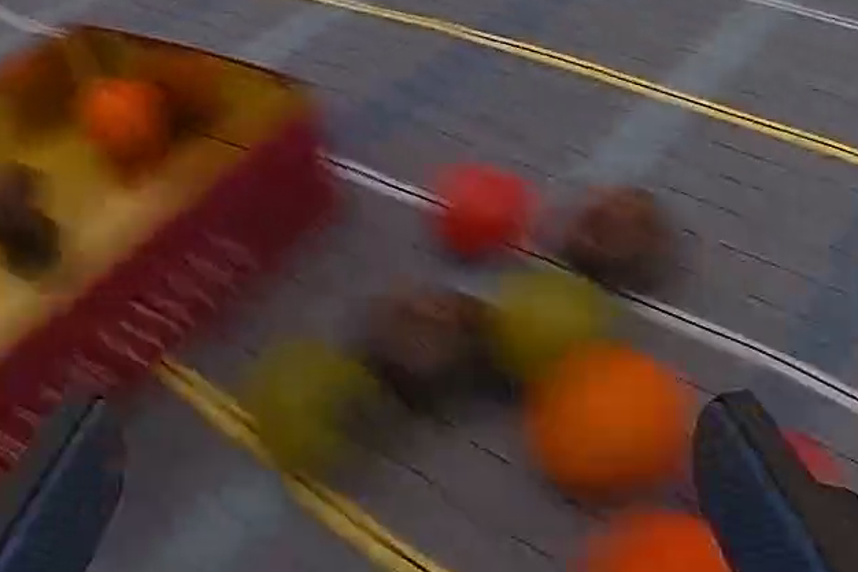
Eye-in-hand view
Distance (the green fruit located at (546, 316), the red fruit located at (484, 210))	5.7 cm
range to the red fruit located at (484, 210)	26.8 cm
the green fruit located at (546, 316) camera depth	21.8 cm
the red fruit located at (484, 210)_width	3.0 cm
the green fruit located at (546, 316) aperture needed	3.2 cm
